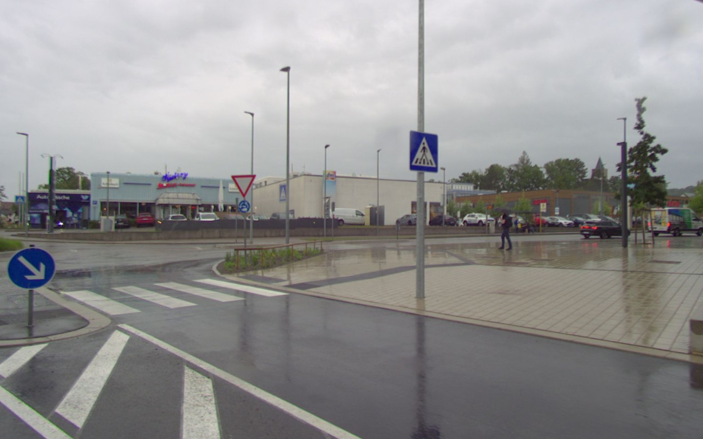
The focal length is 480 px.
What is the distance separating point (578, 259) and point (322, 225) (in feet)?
107

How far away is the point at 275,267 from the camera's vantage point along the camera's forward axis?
15.0m

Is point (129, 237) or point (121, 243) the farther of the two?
point (129, 237)

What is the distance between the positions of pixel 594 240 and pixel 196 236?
32.7 m

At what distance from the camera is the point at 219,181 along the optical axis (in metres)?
61.1

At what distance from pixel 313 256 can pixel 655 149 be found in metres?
18.8

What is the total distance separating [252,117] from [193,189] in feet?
106

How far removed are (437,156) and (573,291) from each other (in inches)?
138

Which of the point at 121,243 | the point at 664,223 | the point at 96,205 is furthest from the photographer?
the point at 96,205

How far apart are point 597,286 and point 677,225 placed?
1635 inches

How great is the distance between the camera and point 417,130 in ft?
29.5

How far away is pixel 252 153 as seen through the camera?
30479 millimetres

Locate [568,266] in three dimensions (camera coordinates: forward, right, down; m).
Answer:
(12.45, 5.63, 1.19)

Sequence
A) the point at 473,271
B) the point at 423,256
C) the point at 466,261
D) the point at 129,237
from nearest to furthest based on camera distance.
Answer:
the point at 473,271 < the point at 466,261 < the point at 423,256 < the point at 129,237

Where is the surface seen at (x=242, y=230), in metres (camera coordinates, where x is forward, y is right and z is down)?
(41.96, -9.49, 0.92)

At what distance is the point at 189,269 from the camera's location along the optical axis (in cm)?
3987

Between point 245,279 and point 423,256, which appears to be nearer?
point 245,279

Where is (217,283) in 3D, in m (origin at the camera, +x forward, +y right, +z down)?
(11.72, -3.26, 1.52)

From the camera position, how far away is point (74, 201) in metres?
58.4

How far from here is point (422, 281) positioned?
10.9 m

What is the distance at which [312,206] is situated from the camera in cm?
6206

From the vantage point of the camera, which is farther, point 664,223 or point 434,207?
point 434,207

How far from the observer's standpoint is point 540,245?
57.2 metres
